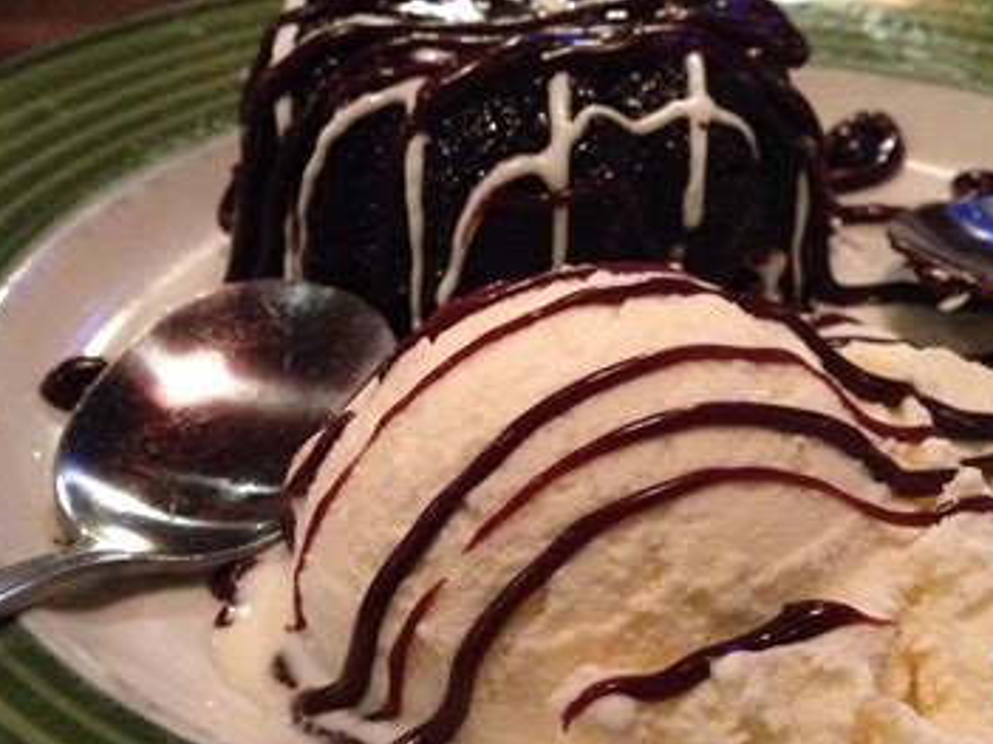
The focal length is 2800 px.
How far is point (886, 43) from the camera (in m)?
0.429
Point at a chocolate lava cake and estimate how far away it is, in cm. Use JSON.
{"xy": [527, 125], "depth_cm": 35.2}
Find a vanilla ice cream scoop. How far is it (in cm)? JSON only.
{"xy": [663, 544], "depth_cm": 29.4}
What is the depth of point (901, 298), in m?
0.387
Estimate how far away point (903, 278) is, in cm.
39.1
